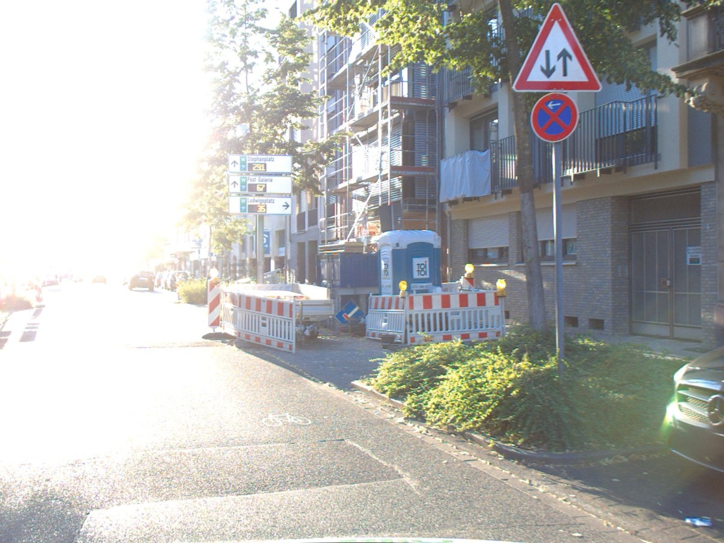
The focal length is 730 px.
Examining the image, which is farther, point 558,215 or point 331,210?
point 331,210

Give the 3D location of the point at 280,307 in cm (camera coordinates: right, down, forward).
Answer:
(-156, 66, 1399)

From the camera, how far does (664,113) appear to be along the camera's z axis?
13.8m

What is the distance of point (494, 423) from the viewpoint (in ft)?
22.2

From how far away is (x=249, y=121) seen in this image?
22.2 metres

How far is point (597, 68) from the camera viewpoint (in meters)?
6.46

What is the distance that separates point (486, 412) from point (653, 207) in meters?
10.1

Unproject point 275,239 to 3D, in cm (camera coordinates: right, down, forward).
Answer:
(-541, -189, 4543)

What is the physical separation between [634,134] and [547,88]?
8966 millimetres

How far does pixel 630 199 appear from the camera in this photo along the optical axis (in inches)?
619

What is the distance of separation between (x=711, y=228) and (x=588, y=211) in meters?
3.48

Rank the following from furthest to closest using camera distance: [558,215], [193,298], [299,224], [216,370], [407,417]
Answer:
[299,224]
[193,298]
[558,215]
[216,370]
[407,417]

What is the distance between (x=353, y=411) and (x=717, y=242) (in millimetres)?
8285

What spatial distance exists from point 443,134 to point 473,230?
336cm

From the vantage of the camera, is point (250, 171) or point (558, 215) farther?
point (250, 171)

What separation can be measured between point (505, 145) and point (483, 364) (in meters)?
12.9

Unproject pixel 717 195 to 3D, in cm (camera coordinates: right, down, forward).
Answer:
(632, -129, 1303)

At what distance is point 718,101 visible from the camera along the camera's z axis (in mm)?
11684

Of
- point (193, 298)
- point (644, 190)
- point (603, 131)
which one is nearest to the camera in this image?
point (644, 190)

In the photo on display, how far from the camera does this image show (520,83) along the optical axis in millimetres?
6102

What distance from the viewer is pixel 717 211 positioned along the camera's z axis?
1302 cm

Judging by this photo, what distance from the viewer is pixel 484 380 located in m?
6.88

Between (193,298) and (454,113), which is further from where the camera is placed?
(193,298)
